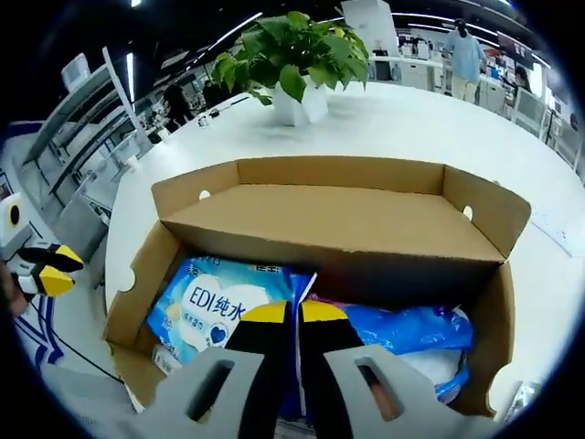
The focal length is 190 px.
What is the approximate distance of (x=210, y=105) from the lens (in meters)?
2.295

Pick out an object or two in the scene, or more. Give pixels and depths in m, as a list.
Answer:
- lid (338, 206): 0.169 m
- blue wipes pack (215, 307): 0.140 m
- open shoe box (329, 229): 0.125 m

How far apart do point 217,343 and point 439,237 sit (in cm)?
17.2

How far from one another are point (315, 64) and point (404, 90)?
499mm

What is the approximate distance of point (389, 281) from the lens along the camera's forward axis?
0.103 meters

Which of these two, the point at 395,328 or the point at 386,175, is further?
the point at 386,175

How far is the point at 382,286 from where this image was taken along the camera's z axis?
109 mm

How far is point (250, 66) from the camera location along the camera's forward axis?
305mm

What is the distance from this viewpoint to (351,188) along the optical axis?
0.225 meters

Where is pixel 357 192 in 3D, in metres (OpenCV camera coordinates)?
(0.073, -0.027, 0.210)

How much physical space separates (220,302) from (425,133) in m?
0.450

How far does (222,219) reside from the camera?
157mm

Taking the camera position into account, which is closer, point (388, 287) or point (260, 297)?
point (388, 287)

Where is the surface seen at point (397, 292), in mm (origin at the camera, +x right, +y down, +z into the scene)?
(69, 50, 107)

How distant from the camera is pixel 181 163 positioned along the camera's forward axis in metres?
0.540

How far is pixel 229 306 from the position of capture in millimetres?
137

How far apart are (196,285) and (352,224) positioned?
0.501 ft

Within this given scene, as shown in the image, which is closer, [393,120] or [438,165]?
[438,165]
